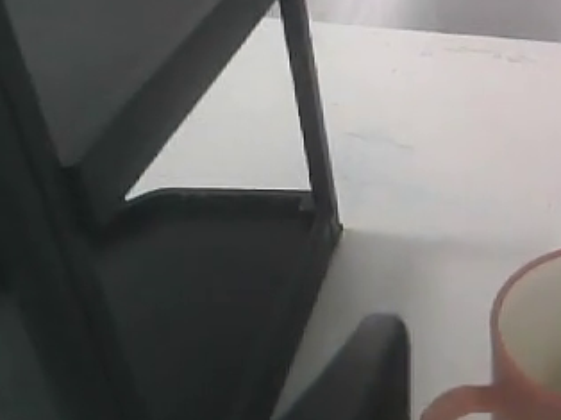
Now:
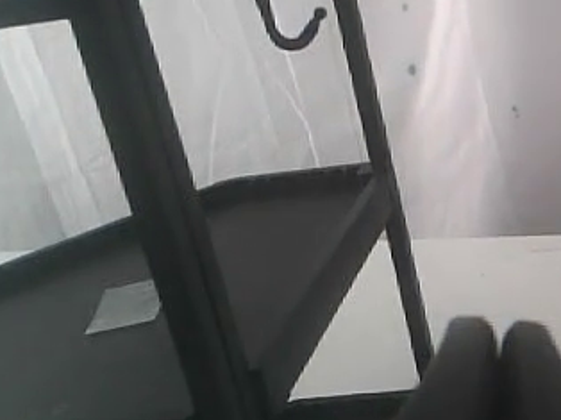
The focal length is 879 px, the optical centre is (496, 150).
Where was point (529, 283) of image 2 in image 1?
[445, 85]
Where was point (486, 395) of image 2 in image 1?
on the gripper
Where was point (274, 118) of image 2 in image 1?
out of view
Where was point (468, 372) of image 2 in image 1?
on the gripper
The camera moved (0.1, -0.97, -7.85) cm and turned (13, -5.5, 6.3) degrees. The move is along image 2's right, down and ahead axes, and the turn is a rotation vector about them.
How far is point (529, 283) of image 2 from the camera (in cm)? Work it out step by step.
Same point in image 1: (445, 85)
Lens distortion: small
Corrected for the turn = (445, 85) rotated by (-13, 5.5, -6.3) degrees = (534, 287)
Disparity in x = 534 - 529 = 5 px, too small to triangulate
Depth ≈ 71.7 cm
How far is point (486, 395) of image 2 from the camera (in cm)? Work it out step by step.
Same point in image 1: it moves with the camera, so can't triangulate
Depth ≈ 9.6 cm
